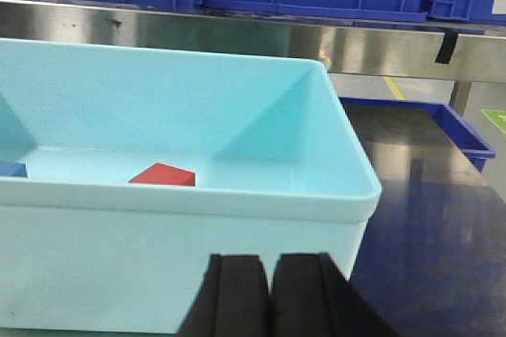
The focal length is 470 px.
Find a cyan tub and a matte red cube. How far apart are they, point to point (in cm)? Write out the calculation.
Cyan tub: pixel (249, 198), depth: about 22.1 cm
Matte red cube: pixel (163, 174), depth: about 34.0 cm
Gap in the image plane: about 6.8 cm
Depth gap = 34.0 - 22.1 = 11.9 cm
Straight-line distance = sqrt(gap in the image plane^2 + depth gap^2) = sqrt(6.8^2 + 11.9^2) = 13.7 cm
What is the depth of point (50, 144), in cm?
44.5
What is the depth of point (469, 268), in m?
0.34
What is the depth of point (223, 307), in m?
0.09
